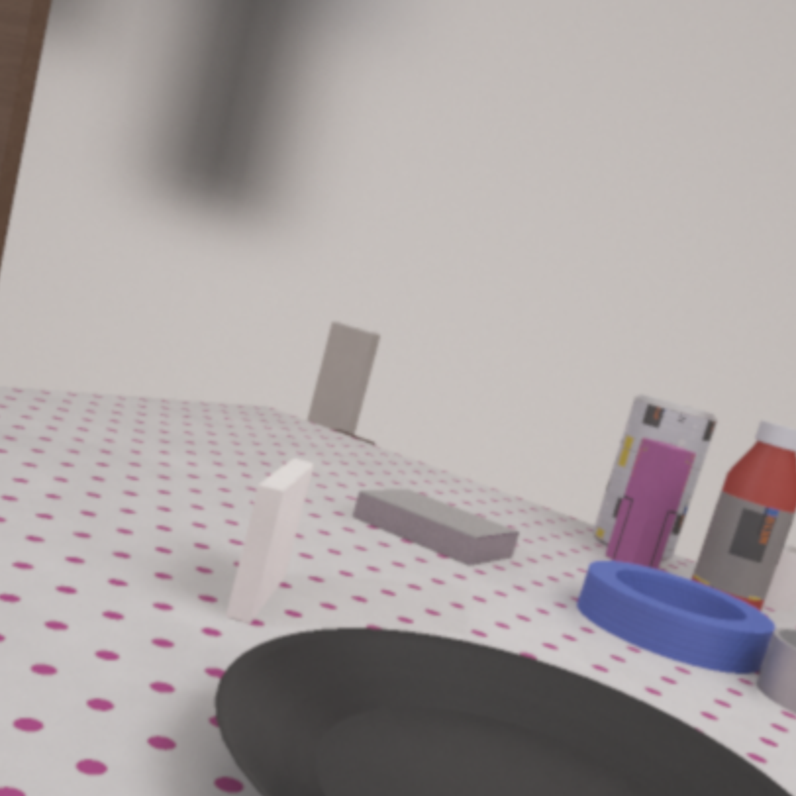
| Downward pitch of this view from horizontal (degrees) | 5° |
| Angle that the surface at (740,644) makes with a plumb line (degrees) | 0° |
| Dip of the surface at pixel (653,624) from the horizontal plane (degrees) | 90° |
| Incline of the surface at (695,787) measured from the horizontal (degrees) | 25° |
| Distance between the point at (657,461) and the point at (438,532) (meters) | 0.19 m |
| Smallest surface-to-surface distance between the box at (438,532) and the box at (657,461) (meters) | 0.11 m |
